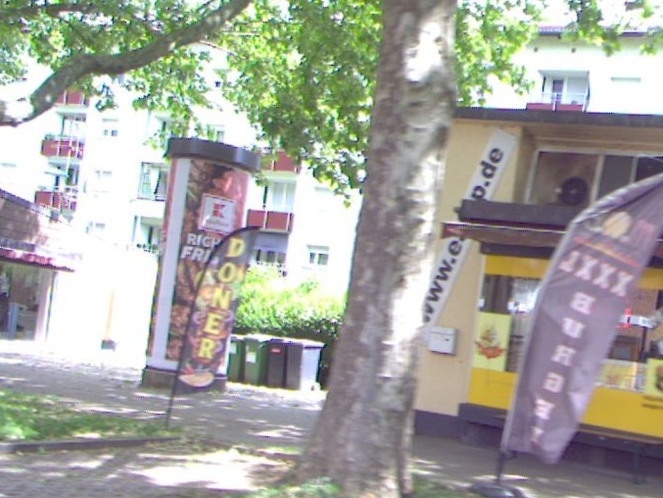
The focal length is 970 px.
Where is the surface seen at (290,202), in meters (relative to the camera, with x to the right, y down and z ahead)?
(-1.88, -2.23, 51.04)

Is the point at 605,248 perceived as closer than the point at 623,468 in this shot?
Yes

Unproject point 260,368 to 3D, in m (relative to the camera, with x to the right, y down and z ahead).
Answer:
(-1.48, 2.49, 21.55)

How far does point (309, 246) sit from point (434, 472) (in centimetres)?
3958

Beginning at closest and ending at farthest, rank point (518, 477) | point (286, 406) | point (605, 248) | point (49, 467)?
point (605, 248) → point (49, 467) → point (518, 477) → point (286, 406)

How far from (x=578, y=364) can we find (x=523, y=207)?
519cm

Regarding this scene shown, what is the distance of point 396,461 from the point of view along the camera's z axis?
7.05 metres

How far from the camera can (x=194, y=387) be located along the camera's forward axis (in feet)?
35.2

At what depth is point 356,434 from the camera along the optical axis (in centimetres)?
710

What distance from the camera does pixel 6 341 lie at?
1038 inches

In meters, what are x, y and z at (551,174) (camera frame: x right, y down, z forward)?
(2.97, -1.00, 12.98)

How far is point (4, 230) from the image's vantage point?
2603 centimetres

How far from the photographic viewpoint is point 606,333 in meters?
8.14

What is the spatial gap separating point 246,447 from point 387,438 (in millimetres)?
3283

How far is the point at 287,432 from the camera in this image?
39.4 ft

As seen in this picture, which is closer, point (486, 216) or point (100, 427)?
point (100, 427)

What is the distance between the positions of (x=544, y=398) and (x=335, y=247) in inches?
1567

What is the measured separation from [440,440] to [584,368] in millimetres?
5169

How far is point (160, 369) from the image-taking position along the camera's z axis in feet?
57.4

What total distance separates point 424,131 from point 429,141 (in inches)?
3.1

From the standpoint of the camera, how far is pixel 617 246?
8122mm

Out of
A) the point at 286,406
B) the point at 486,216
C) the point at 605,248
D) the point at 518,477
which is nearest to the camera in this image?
the point at 605,248

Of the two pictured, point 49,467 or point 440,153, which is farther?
point 49,467
